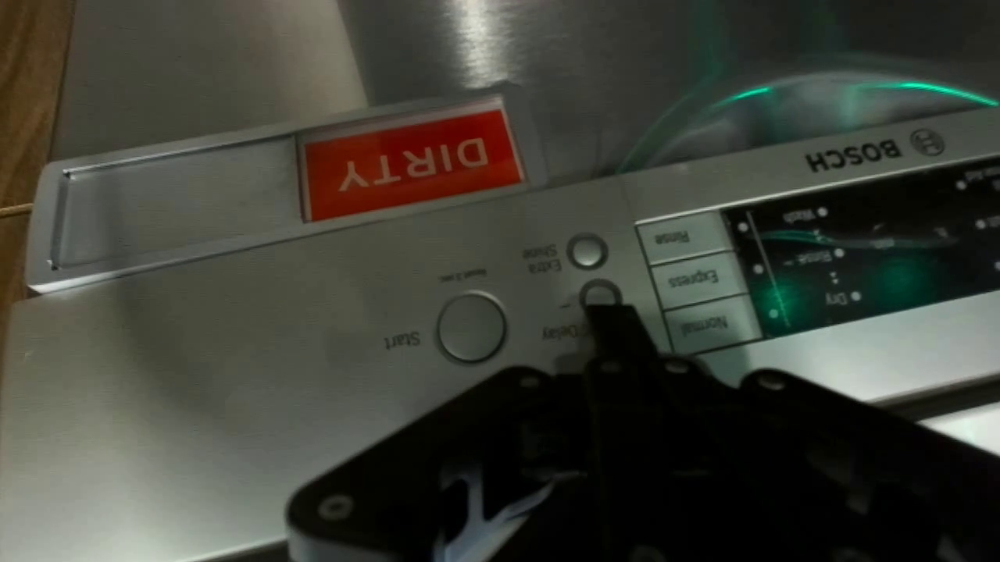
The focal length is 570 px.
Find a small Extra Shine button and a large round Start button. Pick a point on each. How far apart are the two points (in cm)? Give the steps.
Small Extra Shine button: pixel (587, 252), depth ≈ 18.5 cm
Large round Start button: pixel (473, 325), depth ≈ 17.7 cm
Offset across the image ≈ 4.3 cm
Depth offset = 18.5 - 17.7 = 0.8 cm
Total distance = sqrt(offset across the image^2 + depth offset^2) = sqrt(4.3^2 + 0.8^2) = 4.4 cm
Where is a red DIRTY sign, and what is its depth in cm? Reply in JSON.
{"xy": [413, 163], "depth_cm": 20.8}
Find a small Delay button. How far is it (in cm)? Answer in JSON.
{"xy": [601, 294], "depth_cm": 18.0}
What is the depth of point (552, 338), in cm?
17.5
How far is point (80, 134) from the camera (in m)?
0.219
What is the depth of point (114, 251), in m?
0.190
